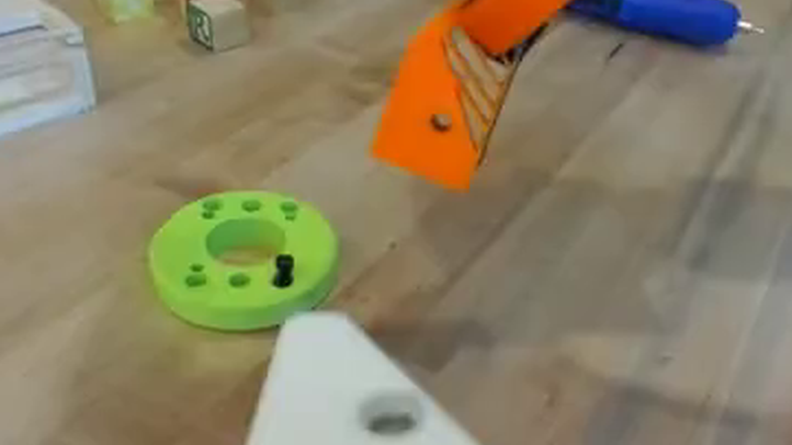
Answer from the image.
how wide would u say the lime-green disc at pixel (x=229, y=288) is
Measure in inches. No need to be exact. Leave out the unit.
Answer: 3
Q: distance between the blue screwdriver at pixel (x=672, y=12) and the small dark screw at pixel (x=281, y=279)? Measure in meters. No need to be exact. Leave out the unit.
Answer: 0.45
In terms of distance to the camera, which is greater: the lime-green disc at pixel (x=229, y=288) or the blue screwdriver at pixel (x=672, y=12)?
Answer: blue screwdriver
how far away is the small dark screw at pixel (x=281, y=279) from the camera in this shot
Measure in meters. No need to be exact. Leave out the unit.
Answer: 0.37
